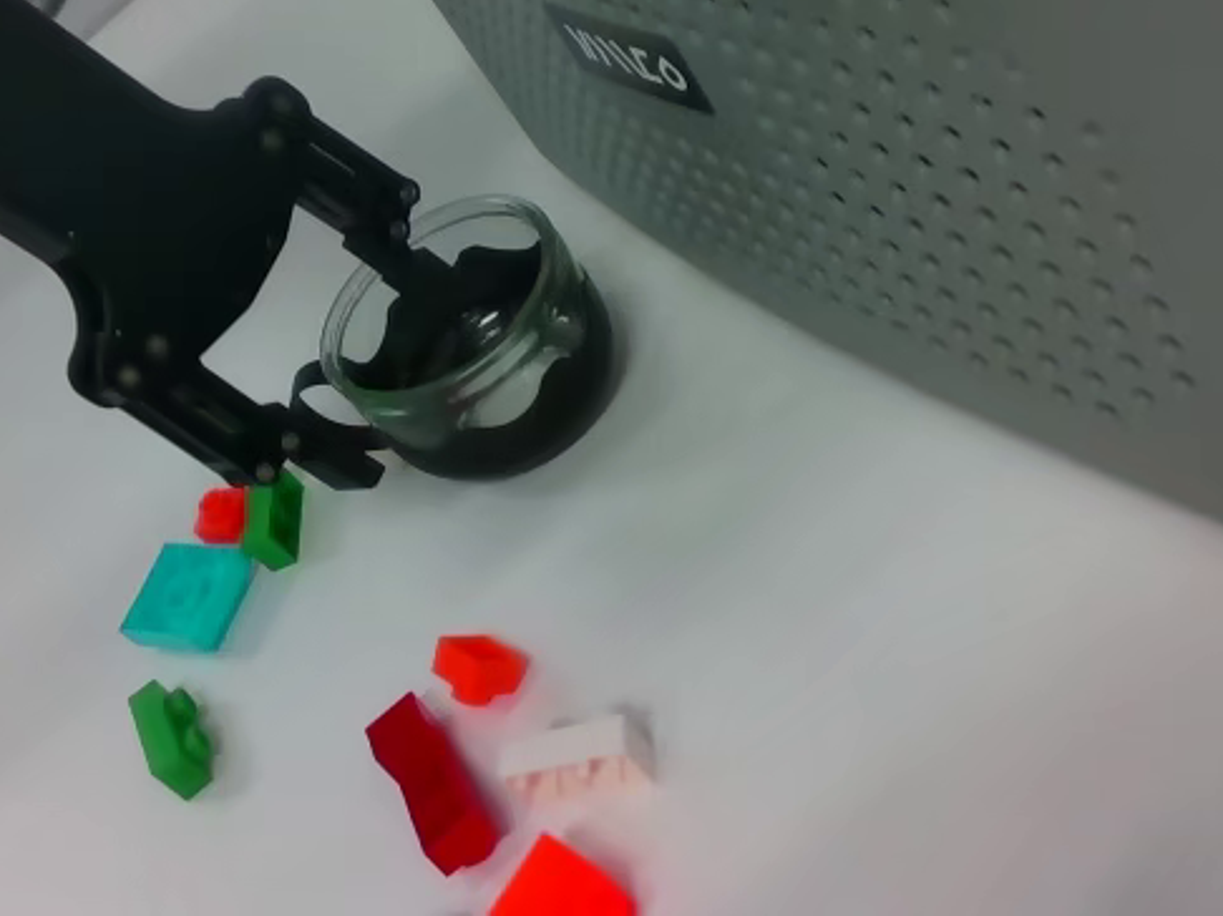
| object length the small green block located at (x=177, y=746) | 3 cm |
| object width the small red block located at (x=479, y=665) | 2 cm |
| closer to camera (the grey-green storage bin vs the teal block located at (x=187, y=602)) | the grey-green storage bin |
